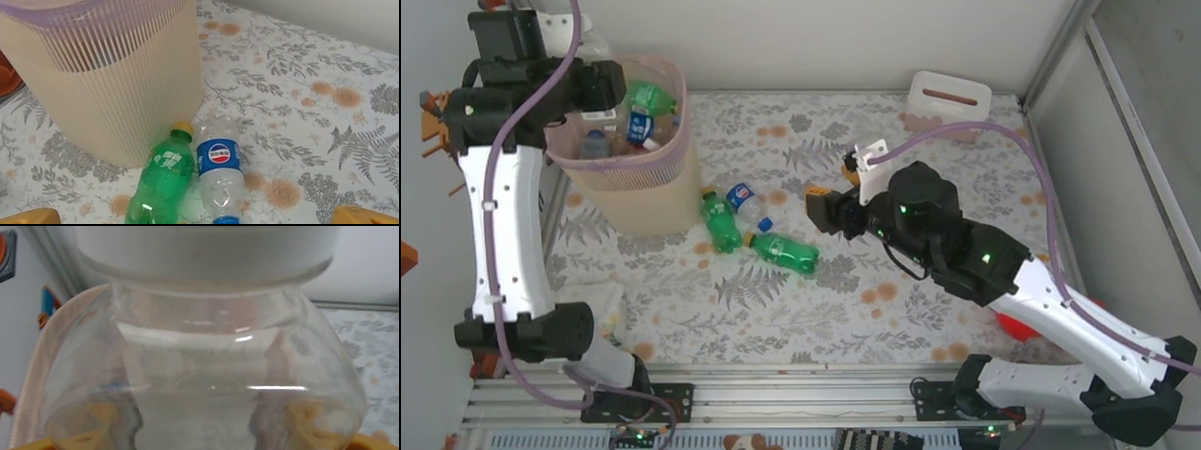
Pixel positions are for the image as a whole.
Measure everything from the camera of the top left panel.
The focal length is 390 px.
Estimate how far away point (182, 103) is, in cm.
55.1
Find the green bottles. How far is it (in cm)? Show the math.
Position in the image: (161, 186)
Edge pixels: (142, 175), (185, 193)
Size in pixels = sqrt((185 - 142)^2 + (193 - 175)^2) = 47 px
Real size ≈ 5.8 cm
Depth = focal length * real size / size in pixels = 390 * 5.8 / 47 = 48.1 cm
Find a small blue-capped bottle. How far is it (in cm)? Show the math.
Position in the image: (221, 190)
Edge pixels: (198, 181), (244, 175)
Size in pixels = sqrt((244 - 198)^2 + (181 - 175)^2) = 46 px
Real size ≈ 5.5 cm
Depth = focal length * real size / size in pixels = 390 * 5.5 / 46 = 46.6 cm
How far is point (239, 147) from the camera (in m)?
0.552
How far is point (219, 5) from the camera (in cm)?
82.2
